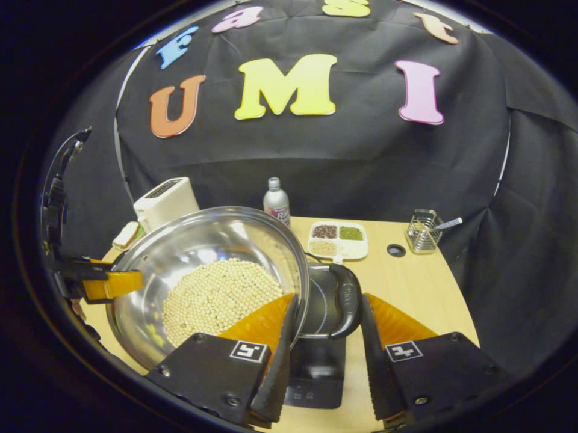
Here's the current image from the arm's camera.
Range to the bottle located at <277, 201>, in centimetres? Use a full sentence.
Seen from the camera, the bottle located at <277, 201> lies at a depth of 47.3 cm.

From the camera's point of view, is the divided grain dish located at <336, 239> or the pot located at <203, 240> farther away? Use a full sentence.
Comparing how far the pot located at <203, 240> and the divided grain dish located at <336, 239> are from the camera, the farther is the divided grain dish.

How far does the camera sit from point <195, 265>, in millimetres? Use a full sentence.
The distance between the lens and point <195, 265> is 263 mm.

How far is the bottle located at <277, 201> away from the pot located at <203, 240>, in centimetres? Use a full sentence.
The distance of the bottle located at <277, 201> from the pot located at <203, 240> is about 23.8 cm.

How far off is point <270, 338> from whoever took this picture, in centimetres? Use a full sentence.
The estimated depth of point <270, 338> from the camera is 8.3 cm.

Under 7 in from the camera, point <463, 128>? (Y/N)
N

